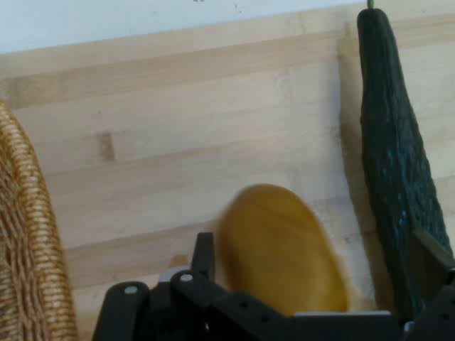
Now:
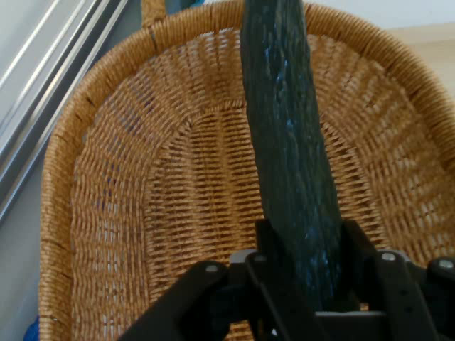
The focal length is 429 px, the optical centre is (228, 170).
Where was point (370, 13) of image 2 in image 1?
[68, 23]
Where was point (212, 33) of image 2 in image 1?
out of view
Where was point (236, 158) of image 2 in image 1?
out of view
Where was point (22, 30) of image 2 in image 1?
out of view
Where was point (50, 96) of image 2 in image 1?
out of view
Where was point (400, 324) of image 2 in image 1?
on the gripper
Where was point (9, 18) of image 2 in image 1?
out of view
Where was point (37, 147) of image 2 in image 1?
out of view
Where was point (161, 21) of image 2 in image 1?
out of view
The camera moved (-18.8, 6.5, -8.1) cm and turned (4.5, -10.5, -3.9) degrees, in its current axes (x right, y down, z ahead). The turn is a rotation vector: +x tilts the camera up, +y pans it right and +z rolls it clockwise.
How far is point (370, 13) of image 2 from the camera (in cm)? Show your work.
Match in image 1: (68, 23)
Lens distortion: small
With the camera's turn undone = (68, 23) rotated by (-4.5, 10.5, 3.9) degrees = (164, 58)
Parallax in x = 164 − 370 = -206 px
Pixels from centre = 164 − 228 = -64 px
Depth = (focal length × move right − pixels from centre × move ahead) / parallax = (429 × (-18.8) − (-64) × (-8.1)) / (-206) = (-8065.2 − 518.4) / (-206) = -8583.6 / (-206) = 41.7 cm
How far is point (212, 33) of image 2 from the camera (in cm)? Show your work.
Match in image 1: out of view, so can't triangulate
Depth by eye ≈ 34.7 cm
